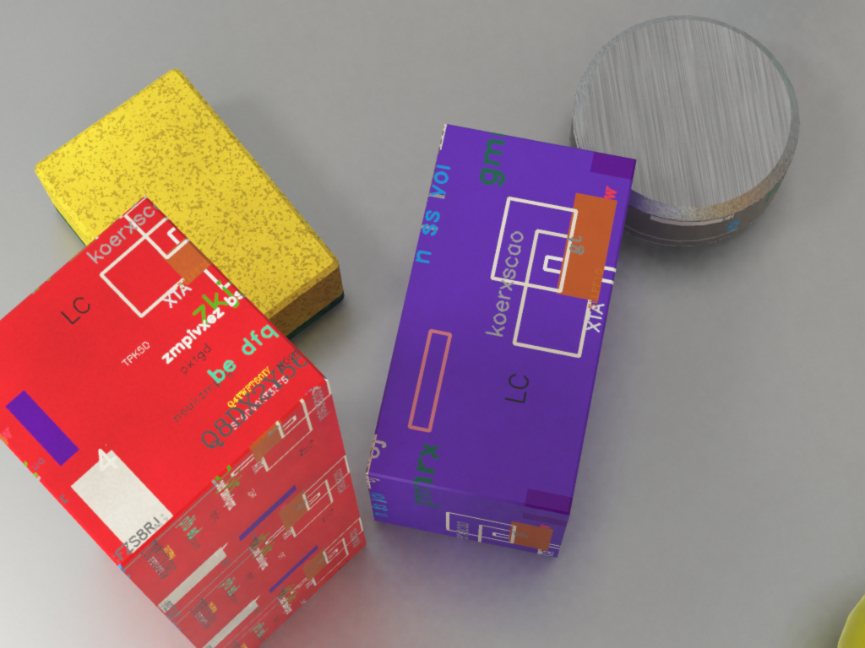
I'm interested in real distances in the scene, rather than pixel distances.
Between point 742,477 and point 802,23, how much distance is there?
0.625 ft

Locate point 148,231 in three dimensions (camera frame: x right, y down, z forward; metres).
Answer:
(-0.074, -0.024, 0.467)

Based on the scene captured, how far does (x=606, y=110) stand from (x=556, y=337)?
0.112 metres

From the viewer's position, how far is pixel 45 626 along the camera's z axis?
2.138 ft

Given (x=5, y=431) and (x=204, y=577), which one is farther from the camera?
(x=204, y=577)

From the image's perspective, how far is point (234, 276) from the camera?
0.651 meters

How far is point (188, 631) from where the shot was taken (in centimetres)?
54.6

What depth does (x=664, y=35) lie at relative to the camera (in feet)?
2.244

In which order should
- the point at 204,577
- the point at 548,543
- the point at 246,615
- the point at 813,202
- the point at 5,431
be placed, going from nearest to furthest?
the point at 5,431 → the point at 204,577 → the point at 246,615 → the point at 548,543 → the point at 813,202

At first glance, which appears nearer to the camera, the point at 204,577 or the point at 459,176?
the point at 204,577

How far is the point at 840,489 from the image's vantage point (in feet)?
2.179

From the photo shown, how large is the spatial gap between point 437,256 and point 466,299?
0.019 m

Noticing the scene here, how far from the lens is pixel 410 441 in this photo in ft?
1.950

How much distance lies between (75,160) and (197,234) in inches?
2.16

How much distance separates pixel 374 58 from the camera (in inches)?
28.39

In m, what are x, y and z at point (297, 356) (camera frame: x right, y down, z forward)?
(-0.034, 0.008, 0.456)

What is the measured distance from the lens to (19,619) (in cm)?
65.2

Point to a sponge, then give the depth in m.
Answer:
(198, 197), 0.661 m
